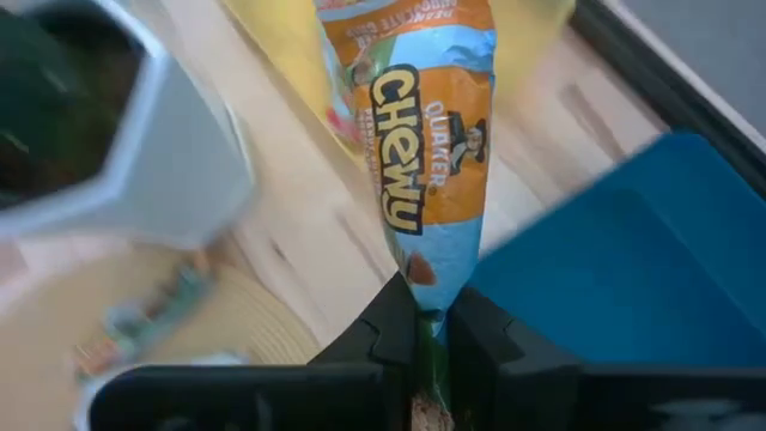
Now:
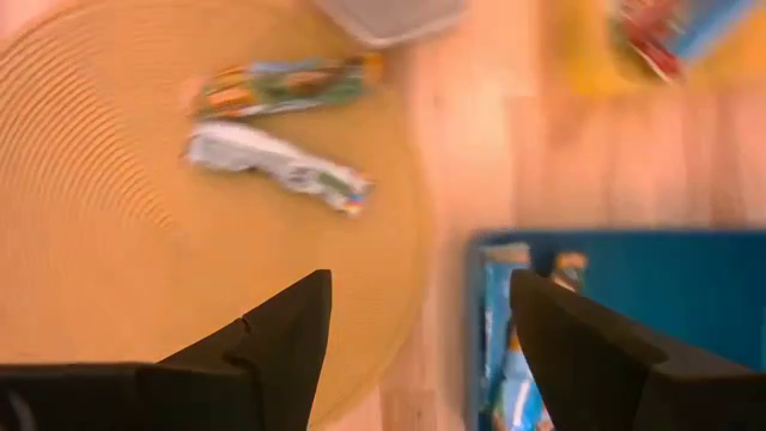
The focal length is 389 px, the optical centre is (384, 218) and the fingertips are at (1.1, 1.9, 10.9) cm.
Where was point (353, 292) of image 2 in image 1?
out of view
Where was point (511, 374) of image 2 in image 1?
out of view
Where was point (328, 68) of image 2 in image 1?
[165, 284]
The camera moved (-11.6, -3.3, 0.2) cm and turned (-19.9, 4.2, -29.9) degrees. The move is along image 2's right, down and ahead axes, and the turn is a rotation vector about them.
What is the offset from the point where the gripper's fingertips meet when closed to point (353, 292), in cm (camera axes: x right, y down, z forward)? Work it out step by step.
In image 1: out of view, so can't triangulate
Depth by eye ≈ 28.9 cm
Right of the camera = (x - centre x) × depth / focal length = (353 - 384) × 28.9 / 389 = -2.3 cm
Down from the camera = (y - centre y) × depth / focal length = (292 - 218) × 28.9 / 389 = 5.5 cm
Offset = (right, down, depth) - fingertips = (-2.3, 5.5, 28.9) - (1.1, 1.9, 10.9) = (-3.4, 3.6, 18.0) cm
Would the fingertips close on that exact spot? no
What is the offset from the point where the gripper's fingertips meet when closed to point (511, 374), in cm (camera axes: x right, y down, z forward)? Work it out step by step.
In image 1: out of view, so can't triangulate
Depth by eye ≈ 26.1 cm
Right of the camera = (x - centre x) × depth / focal length = (511 - 384) × 26.1 / 389 = 8.5 cm
Down from the camera = (y - centre y) × depth / focal length = (374 - 218) × 26.1 / 389 = 10.5 cm
Offset = (right, down, depth) - fingertips = (8.5, 10.5, 26.1) - (1.1, 1.9, 10.9) = (7.4, 8.6, 15.2) cm
Would the fingertips close on that exact spot? no
